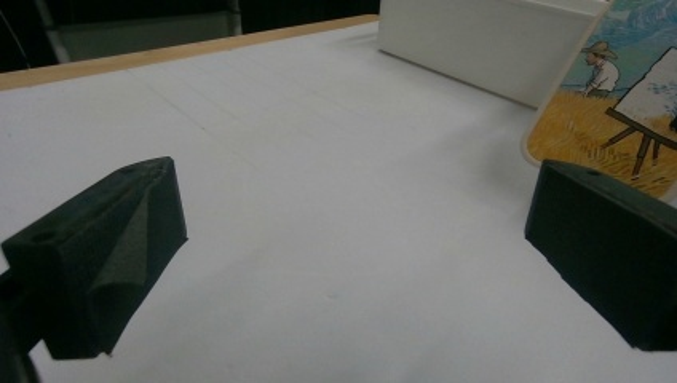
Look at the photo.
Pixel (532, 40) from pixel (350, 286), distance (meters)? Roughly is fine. about 0.31 meters
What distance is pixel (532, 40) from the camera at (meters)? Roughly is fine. about 0.33 meters
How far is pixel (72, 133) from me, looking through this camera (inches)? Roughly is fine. about 10 inches
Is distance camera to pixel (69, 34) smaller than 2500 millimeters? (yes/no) yes
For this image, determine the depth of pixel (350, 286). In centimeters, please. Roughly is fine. about 18 centimeters
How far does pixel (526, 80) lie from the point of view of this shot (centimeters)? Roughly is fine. about 35 centimeters
